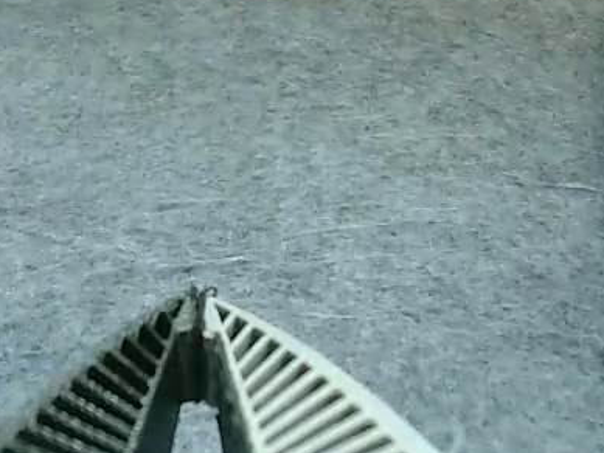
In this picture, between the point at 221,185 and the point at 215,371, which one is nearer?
the point at 215,371

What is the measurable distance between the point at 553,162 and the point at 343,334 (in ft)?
0.367

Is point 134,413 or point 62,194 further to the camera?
point 62,194

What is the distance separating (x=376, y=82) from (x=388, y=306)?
0.106 metres

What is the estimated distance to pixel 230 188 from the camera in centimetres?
25.1

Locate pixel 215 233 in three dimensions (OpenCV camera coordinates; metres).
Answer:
(-0.030, 0.002, 0.238)

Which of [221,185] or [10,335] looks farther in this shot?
[221,185]

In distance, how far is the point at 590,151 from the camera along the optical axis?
0.277 m

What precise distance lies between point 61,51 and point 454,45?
0.169 m

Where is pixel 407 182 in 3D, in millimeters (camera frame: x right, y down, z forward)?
(38, -16, 259)

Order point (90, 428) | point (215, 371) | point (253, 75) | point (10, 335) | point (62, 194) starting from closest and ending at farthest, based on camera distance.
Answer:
point (90, 428)
point (215, 371)
point (10, 335)
point (62, 194)
point (253, 75)

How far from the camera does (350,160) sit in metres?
0.263

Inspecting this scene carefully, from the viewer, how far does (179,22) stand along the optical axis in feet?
1.001

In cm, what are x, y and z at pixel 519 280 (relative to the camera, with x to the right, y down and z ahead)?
(7.1, 1.7, 23.8)

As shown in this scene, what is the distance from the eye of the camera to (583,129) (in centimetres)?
28.3

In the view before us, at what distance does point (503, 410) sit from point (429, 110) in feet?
0.405

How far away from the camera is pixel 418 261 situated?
238mm

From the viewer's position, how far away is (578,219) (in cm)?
25.5

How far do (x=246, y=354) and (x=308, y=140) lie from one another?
0.161 metres

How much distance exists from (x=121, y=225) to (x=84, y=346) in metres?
0.046

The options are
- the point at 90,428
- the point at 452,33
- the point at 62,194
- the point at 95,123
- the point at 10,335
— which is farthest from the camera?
the point at 452,33

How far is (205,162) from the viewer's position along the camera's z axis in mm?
257

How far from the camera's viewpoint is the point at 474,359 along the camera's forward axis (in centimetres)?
21.9
